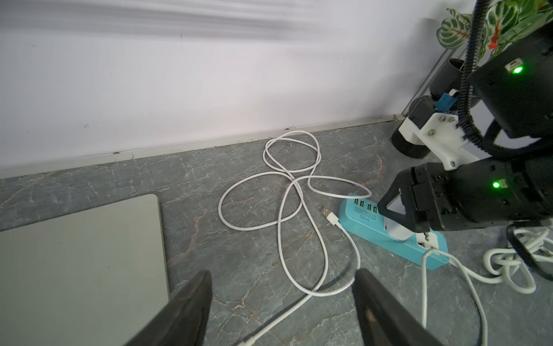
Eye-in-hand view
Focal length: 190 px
From the tips of the fingers, how far forward along the approach axis is the teal power strip? No need to be exact.
Answer: roughly 17 centimeters
Estimate the left/right move needed to align the gripper with the teal power strip. No need to be exact.
Answer: right 13 centimeters
